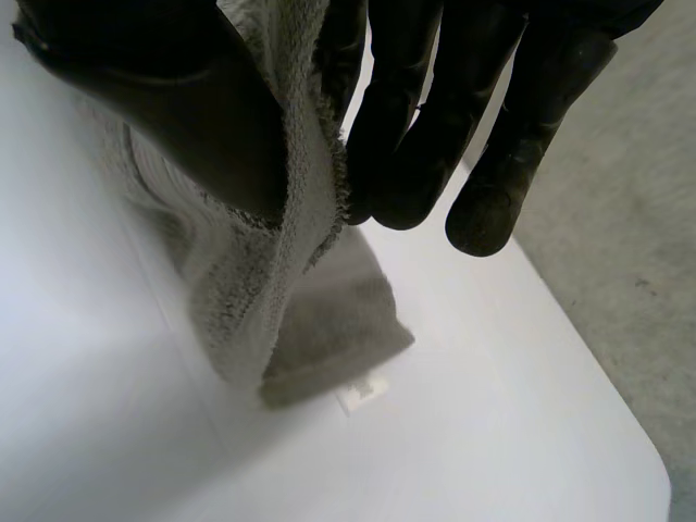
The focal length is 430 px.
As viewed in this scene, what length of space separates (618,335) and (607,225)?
5.96 inches

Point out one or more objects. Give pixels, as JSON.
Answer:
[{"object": "small white label", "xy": [363, 389]}]

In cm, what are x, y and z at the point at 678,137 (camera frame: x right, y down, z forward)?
(39.4, -14.1, 50.0)

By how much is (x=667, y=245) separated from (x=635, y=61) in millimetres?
228

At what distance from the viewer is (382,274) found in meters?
0.463

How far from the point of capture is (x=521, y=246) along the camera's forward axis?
643 mm

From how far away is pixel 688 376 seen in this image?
0.536 meters

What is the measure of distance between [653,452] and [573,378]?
0.509ft

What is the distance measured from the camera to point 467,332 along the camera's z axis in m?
0.499

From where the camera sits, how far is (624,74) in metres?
0.523

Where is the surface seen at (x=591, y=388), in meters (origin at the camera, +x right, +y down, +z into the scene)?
(0.329, 0.175, 0.566)

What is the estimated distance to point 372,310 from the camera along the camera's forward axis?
17.15 inches

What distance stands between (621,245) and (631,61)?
22.7 centimetres

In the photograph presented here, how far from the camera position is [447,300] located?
50.8 cm

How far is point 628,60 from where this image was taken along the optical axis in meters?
0.518
